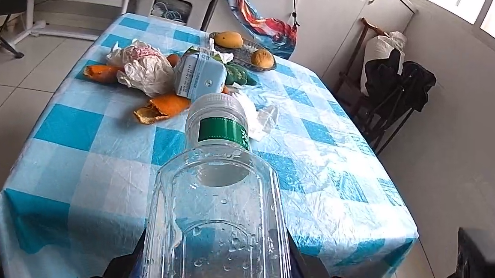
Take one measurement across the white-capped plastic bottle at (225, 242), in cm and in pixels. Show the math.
Actual size ≈ 5.1 cm
Edge pixels: (145, 242), (287, 242)
Size in the image = 287 − 145 = 142 px
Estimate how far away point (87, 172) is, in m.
0.191
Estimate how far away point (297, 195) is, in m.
0.264
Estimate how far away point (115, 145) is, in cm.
22.3
